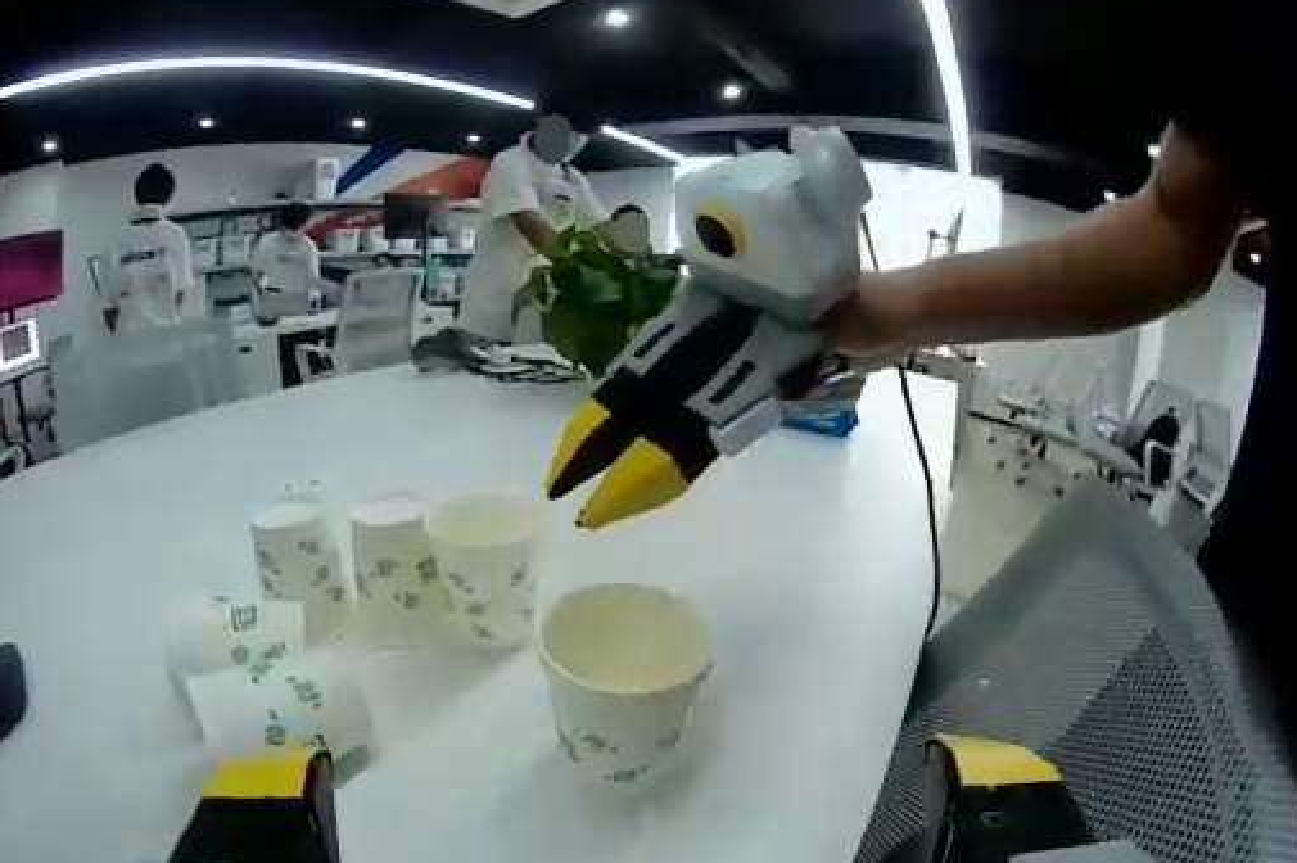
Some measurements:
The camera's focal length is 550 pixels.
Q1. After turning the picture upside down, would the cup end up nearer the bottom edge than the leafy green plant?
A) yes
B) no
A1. B)

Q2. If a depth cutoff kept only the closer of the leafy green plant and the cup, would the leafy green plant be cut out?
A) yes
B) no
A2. A)

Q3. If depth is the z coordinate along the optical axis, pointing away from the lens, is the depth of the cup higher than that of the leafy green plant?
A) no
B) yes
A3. A)

